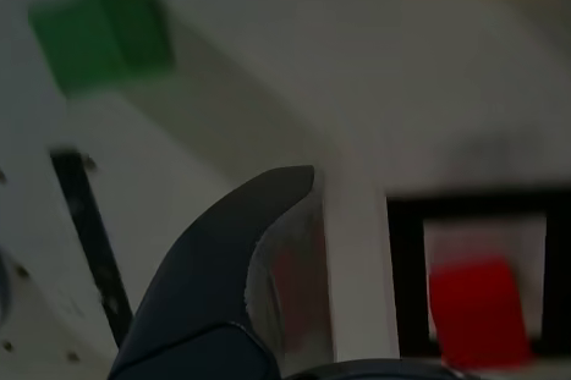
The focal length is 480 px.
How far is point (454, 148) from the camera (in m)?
0.24
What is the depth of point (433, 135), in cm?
23.6
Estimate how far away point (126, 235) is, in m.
0.29
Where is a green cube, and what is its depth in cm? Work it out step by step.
Location: (102, 36)
Opposite edges: (43, 51), (164, 20)
Span in the image = sqrt((164 - 43)**2 + (51 - 20)**2) = 125 px
True span ~ 5.8 cm
Depth = focal length * true span / span in the image = 480 * 5.8 / 125 = 22.3 cm
